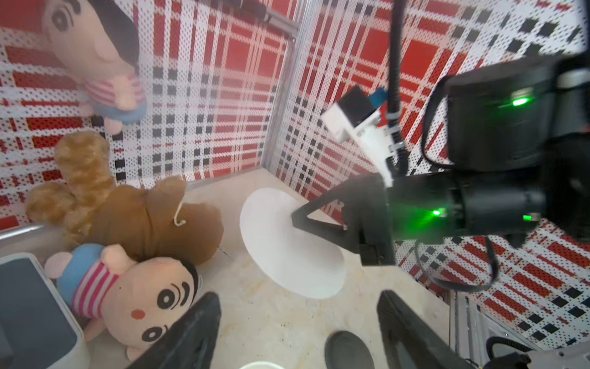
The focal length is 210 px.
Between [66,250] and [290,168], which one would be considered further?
[290,168]

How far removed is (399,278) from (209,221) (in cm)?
50.9

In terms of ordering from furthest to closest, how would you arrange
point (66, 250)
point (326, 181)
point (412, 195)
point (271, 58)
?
point (326, 181) → point (271, 58) → point (66, 250) → point (412, 195)

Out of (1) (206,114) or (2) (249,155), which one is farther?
(2) (249,155)

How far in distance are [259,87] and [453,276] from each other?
2.621 ft

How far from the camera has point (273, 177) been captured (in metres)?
0.82

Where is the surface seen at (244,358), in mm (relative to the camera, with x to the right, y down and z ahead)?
(-79, 255, 334)

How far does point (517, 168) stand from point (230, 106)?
0.67 metres

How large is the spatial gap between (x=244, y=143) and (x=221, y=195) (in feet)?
0.75

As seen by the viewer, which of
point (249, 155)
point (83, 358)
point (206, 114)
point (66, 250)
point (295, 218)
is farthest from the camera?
point (249, 155)

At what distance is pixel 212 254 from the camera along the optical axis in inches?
16.60

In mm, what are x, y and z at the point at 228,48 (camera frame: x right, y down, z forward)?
(-176, -336, 554)

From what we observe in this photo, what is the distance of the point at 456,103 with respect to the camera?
0.15 meters

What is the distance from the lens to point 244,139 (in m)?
0.78

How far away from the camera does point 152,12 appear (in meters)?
0.40

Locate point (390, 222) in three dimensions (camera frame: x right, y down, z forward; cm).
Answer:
(7.4, 2.8, 16.2)

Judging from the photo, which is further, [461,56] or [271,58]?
[271,58]

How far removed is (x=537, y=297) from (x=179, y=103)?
0.99 m

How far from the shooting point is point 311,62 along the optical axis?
0.71 m

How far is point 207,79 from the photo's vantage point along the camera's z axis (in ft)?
1.84

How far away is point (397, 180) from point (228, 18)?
558 mm

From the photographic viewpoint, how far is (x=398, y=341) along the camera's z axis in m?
0.07

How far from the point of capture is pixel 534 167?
14.7 cm
